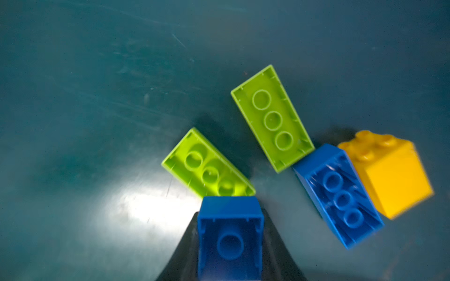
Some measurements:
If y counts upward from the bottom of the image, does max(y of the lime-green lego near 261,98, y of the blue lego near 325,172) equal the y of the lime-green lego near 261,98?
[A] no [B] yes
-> B
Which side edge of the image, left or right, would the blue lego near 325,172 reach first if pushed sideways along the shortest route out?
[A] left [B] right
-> B
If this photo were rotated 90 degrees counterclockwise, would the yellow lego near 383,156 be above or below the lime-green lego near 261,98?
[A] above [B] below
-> A
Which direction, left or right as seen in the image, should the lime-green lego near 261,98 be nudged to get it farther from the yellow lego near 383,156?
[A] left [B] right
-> A
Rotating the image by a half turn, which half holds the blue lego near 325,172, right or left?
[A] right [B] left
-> B
